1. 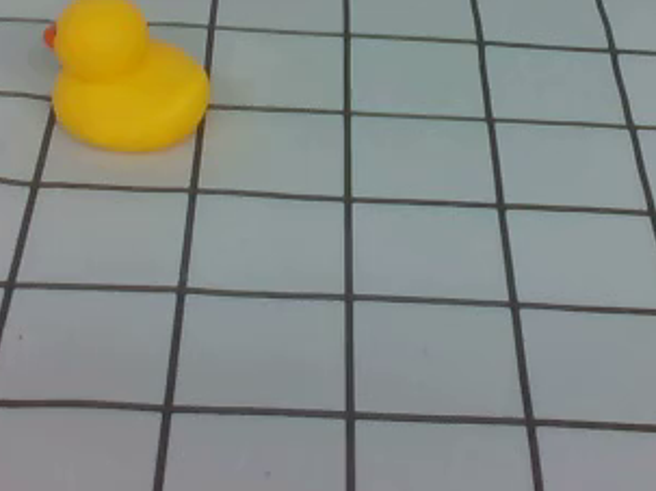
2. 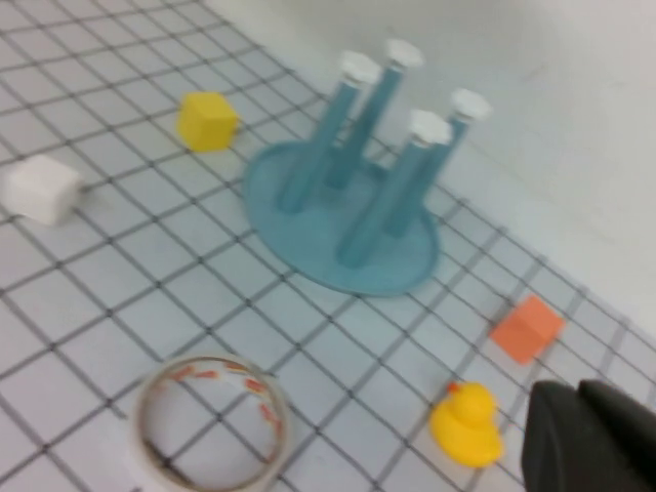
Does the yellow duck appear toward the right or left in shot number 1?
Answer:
Left.
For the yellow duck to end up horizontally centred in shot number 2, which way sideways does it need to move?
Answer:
Left.
